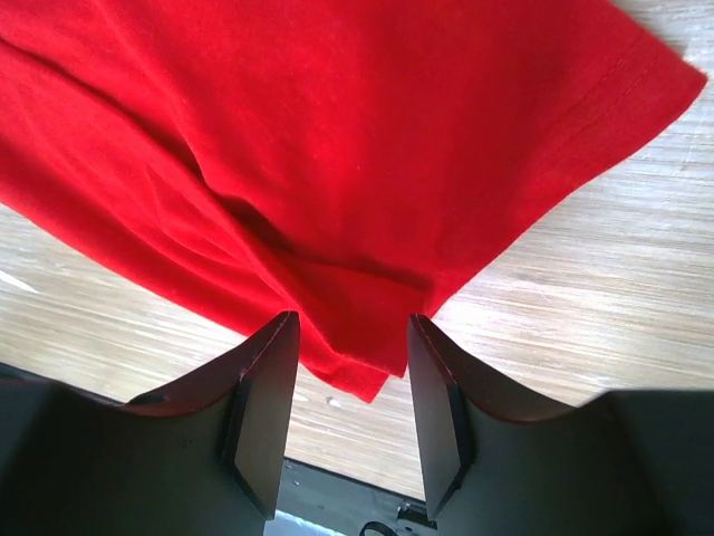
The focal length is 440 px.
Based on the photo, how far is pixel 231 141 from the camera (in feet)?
0.52

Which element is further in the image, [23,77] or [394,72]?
[23,77]

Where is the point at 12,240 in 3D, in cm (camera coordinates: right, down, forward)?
(-22.8, -1.8, 28.4)

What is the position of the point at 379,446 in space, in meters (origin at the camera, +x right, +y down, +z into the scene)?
(0.014, 0.118, 0.289)

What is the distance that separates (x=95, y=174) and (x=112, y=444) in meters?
0.20

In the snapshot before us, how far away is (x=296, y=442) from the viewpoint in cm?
32.8

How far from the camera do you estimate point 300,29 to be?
0.432 feet

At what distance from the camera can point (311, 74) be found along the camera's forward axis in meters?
0.14

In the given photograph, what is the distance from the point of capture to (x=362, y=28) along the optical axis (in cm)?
12.6

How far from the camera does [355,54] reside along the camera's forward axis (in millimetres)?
131

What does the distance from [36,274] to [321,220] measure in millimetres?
250

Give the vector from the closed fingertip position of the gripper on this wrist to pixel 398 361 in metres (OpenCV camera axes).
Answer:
(0.019, 0.020, 0.026)

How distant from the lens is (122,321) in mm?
302

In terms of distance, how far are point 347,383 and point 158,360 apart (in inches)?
6.62

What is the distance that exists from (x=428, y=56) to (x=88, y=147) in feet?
0.52

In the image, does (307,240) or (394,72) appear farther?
(307,240)

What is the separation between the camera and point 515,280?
16.9cm

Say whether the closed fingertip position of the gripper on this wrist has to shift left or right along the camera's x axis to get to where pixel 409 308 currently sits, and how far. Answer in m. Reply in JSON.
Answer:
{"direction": "right", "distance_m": 0.023}

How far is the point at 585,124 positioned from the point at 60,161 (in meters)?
0.22

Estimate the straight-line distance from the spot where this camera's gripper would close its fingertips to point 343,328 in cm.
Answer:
2.5

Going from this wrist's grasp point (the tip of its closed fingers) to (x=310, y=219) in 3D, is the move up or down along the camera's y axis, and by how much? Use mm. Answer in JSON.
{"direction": "up", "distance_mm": 37}

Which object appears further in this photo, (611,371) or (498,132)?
(611,371)

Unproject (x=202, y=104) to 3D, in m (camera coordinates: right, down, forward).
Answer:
(-0.055, -0.057, 0.153)

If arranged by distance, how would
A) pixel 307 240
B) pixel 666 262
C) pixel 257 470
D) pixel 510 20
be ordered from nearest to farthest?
pixel 257 470
pixel 510 20
pixel 666 262
pixel 307 240

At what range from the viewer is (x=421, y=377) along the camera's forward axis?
0.12 meters

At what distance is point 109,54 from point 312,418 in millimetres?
234

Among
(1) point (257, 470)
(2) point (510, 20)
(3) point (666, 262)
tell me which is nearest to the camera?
(1) point (257, 470)
